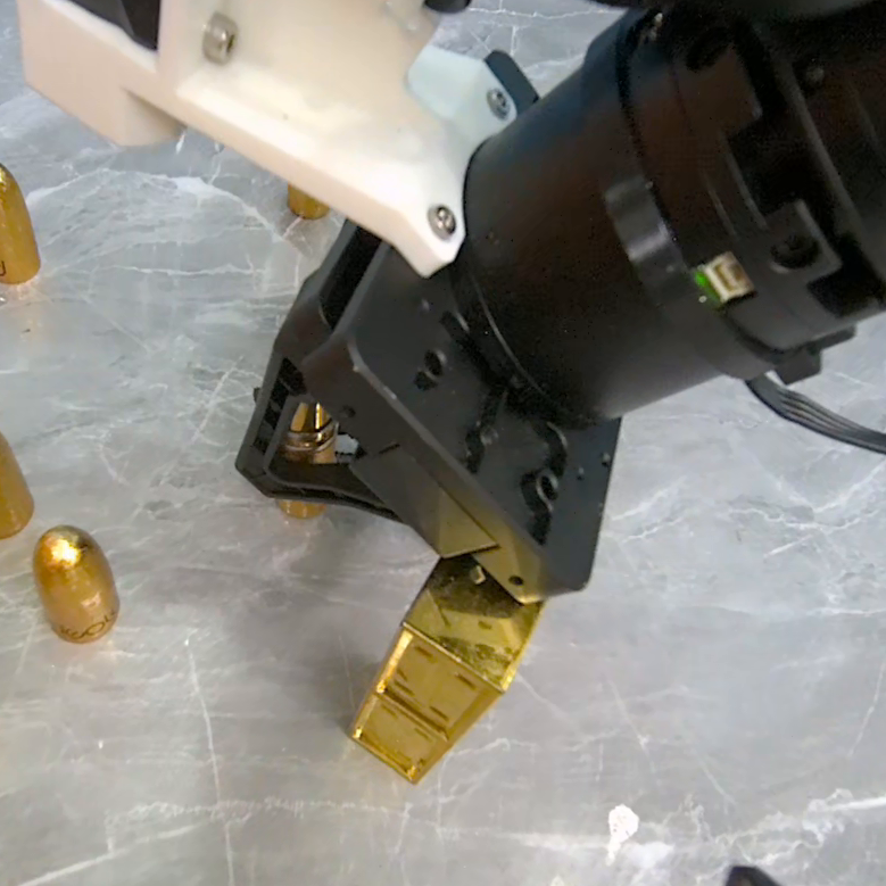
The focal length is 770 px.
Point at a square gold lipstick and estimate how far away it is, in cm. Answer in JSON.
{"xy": [443, 671], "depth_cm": 15.5}
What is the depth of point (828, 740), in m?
0.229
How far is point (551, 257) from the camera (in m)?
0.127
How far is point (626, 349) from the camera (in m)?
0.128
